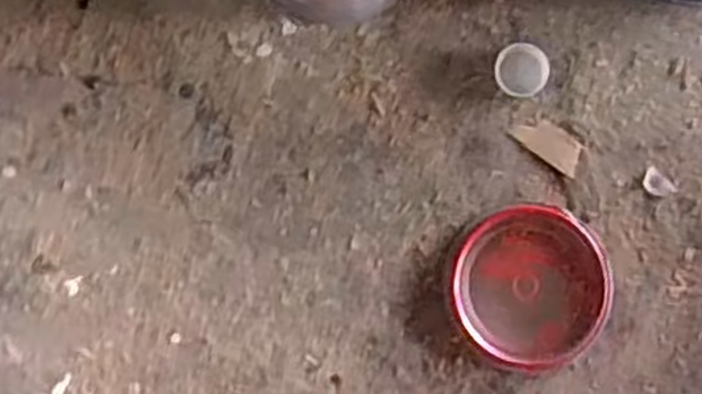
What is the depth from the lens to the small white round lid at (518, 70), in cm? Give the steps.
Edge pixels: (492, 70), (550, 70)
True size parallel to the image plane ≈ 3.7 cm
Apparent size = 550 - 492 = 58 px
Focal length ≈ 910 px
Depth = focal length × true size / apparent size = 910 × 3.7 / 58 = 58.1 cm
